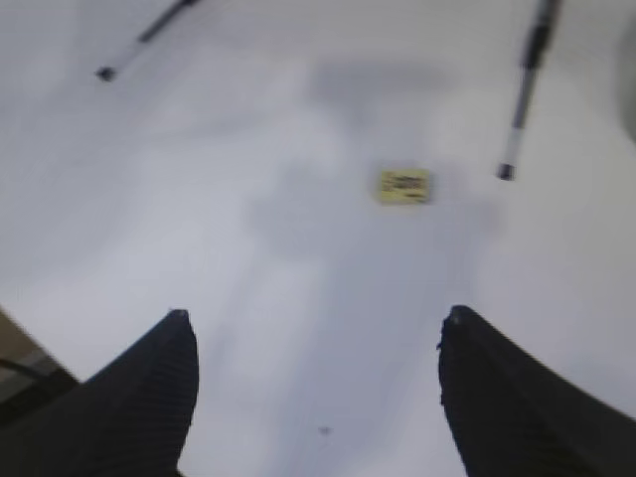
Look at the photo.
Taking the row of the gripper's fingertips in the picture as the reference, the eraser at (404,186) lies above it.
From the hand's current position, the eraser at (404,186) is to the right.
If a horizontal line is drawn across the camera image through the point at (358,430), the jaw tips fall above it.
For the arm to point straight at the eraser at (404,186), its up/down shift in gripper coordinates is 1.5 inches down.
